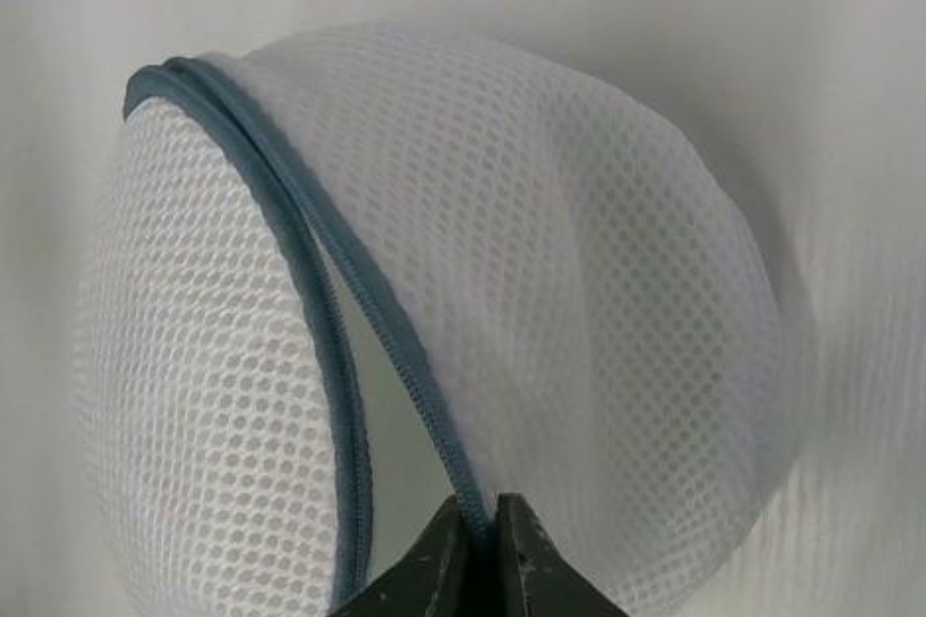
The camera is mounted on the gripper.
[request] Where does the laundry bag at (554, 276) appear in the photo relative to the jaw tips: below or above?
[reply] above
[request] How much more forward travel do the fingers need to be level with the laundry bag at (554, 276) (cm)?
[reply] 3.5 centimeters
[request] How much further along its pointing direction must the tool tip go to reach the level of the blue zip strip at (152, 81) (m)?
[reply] 0.061 meters
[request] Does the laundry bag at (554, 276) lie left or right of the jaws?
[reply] right
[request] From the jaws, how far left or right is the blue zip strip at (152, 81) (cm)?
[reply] left by 6.3 centimeters
